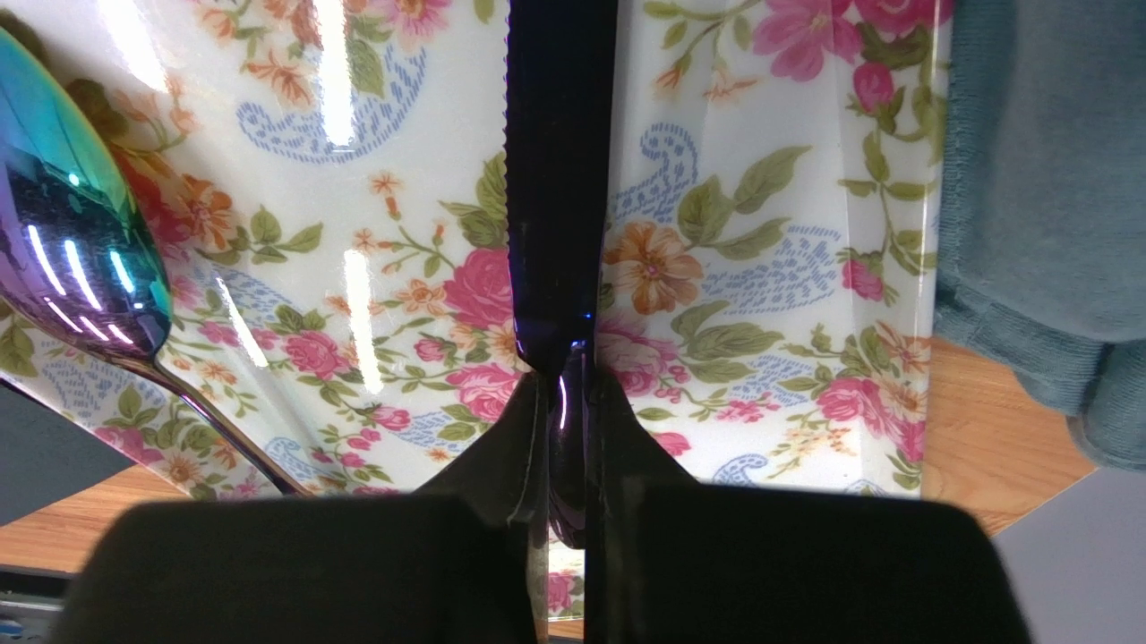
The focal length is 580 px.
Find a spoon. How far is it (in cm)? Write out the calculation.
Pixel: (73, 255)
Endpoints: (38, 326), (159, 257)
Size in pixels = √((159 - 38)² + (326 - 257)²) = 139 px
True size ≈ 3.0 cm
Depth = focal length · true size / size in pixels = 580 · 3.0 / 139 = 12.5 cm
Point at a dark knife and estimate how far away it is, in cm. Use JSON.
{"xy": [558, 175], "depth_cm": 10.8}
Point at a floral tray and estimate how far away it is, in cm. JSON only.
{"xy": [754, 268], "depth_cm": 12.3}
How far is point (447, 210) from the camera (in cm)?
11.8
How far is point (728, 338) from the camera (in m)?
0.138
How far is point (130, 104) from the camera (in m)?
0.106
